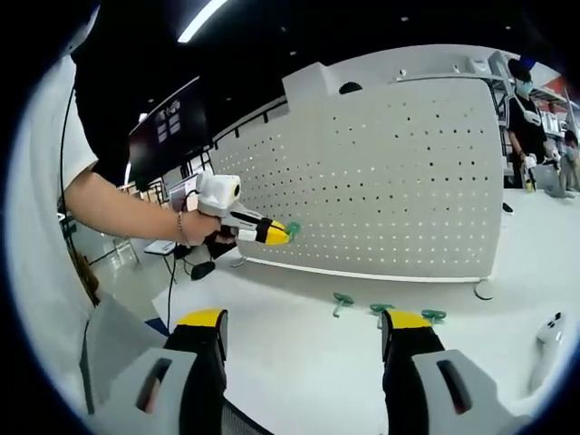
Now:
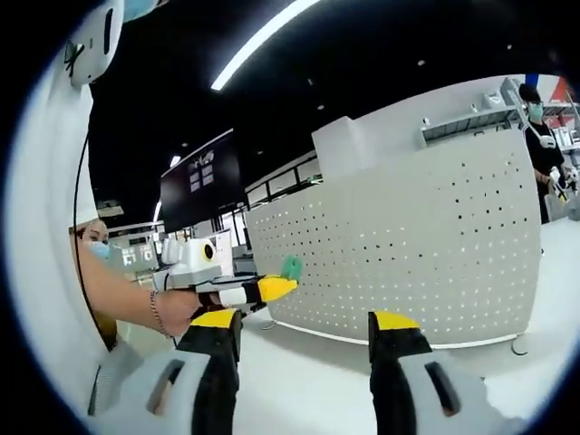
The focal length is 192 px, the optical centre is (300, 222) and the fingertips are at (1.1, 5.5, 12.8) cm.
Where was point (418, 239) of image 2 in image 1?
[388, 180]
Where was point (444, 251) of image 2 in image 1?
[414, 193]
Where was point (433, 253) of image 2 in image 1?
[403, 194]
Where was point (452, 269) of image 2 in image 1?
[421, 210]
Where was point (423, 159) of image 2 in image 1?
[393, 92]
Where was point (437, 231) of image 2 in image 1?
[406, 173]
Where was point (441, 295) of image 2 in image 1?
[410, 236]
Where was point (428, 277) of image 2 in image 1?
[398, 218]
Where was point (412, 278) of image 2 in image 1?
[383, 218]
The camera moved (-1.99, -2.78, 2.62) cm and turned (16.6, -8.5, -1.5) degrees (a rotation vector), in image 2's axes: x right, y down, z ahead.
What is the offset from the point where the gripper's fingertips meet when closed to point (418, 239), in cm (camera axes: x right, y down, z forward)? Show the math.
Match in image 1: (388, 180)
Lens distortion: too large to triangulate
Depth ≈ 27.3 cm
Right of the camera ≈ 19.4 cm
Down from the camera ≈ 2.8 cm
From the fingertips = (right, down, depth) − fingertips = (19.4, 2.8, 27.3) − (1.1, 5.5, 12.8) = (18.3, -2.7, 14.5) cm
If I closed now, would that point be between the fingertips? no
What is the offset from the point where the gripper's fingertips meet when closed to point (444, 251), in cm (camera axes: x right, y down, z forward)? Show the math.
Match in image 1: (414, 193)
Lens distortion: too large to triangulate
Depth ≈ 24.3 cm
Right of the camera ≈ 23.2 cm
Down from the camera ≈ 4.6 cm
From the fingertips = (right, down, depth) − fingertips = (23.2, 4.6, 24.3) − (1.1, 5.5, 12.8) = (22.1, -0.9, 11.5) cm
If I closed now, would that point be between the fingertips? no
